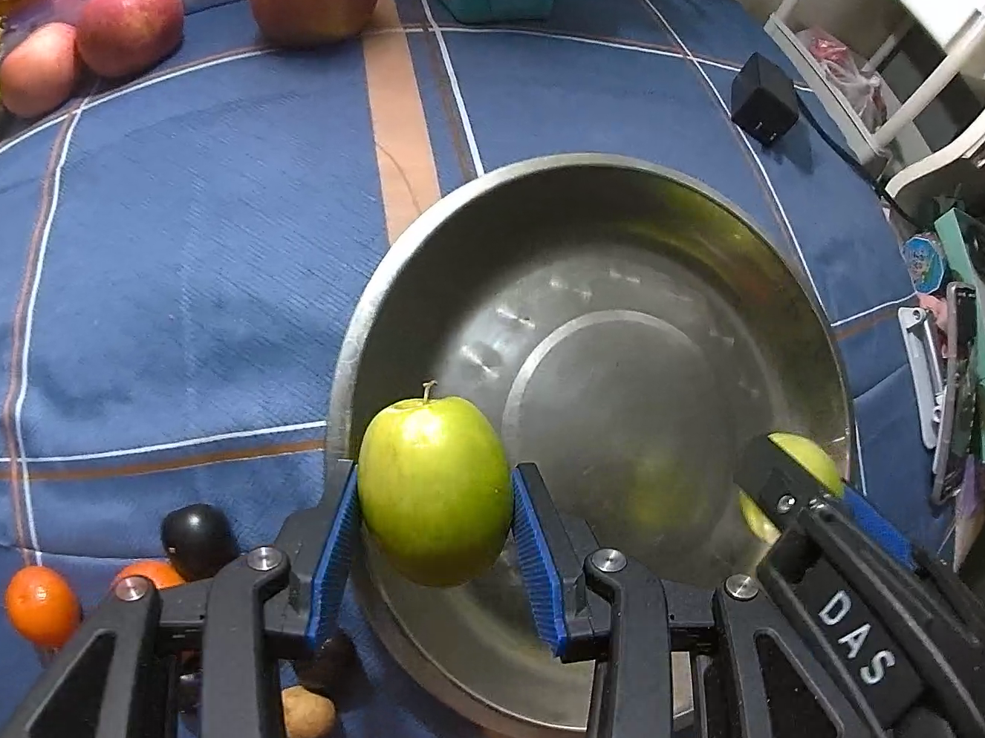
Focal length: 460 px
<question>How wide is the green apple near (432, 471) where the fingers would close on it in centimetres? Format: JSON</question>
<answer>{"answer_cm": 3.8}</answer>
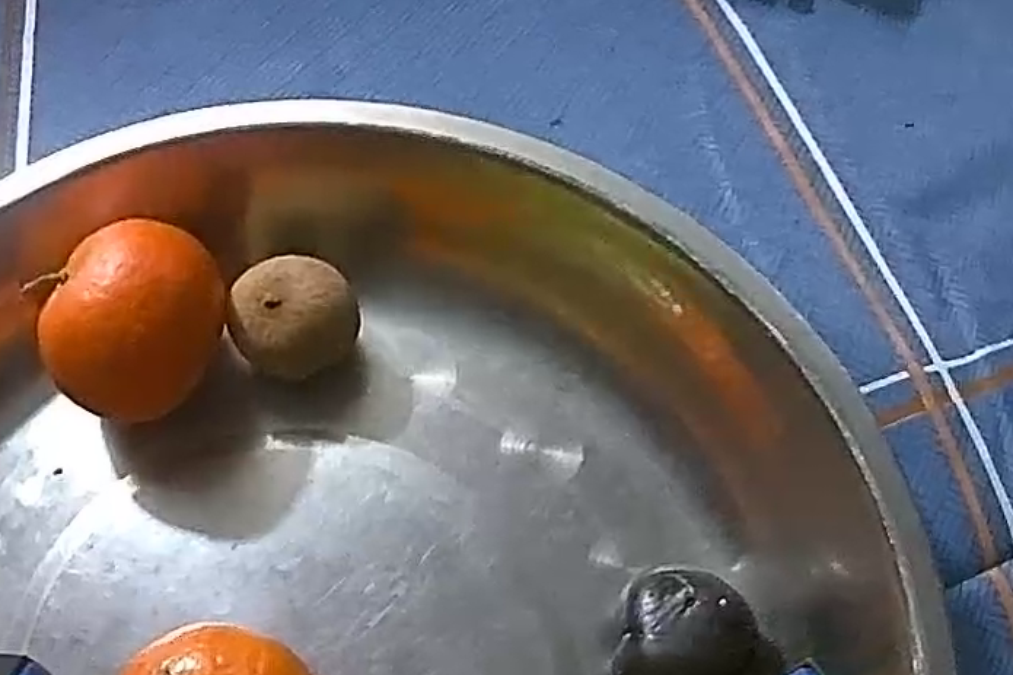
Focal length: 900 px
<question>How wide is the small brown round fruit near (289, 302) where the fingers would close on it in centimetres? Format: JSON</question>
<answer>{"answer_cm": 2.5}</answer>
